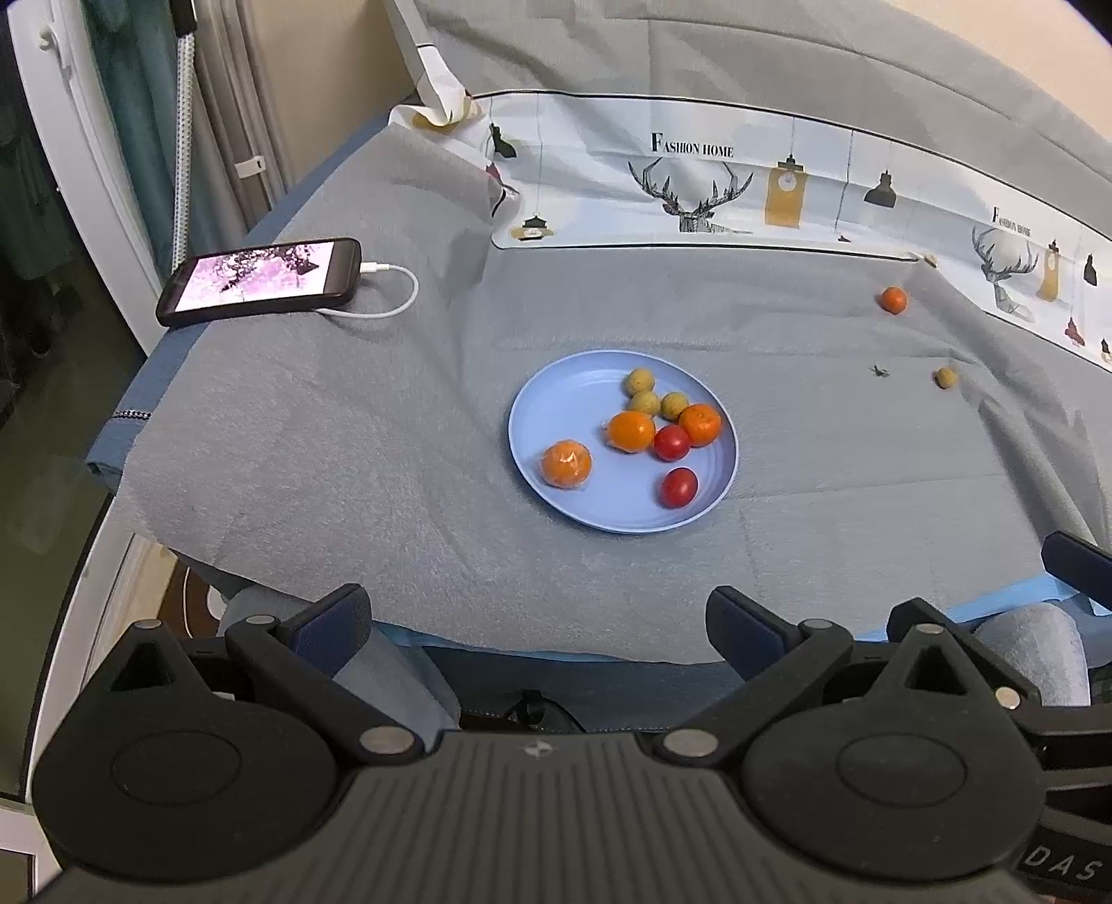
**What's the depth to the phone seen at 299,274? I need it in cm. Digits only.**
33.4

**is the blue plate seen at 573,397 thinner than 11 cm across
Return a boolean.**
false

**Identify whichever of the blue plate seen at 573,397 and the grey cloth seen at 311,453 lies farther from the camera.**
blue plate

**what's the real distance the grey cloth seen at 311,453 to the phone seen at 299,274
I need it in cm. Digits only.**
14.5

